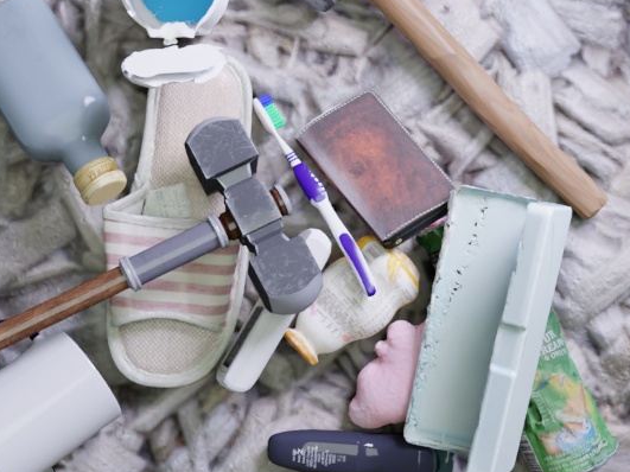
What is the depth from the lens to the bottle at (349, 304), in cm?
83.0
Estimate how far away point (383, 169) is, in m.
0.81
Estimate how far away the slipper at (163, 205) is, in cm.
82.1
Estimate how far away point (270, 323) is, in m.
0.81
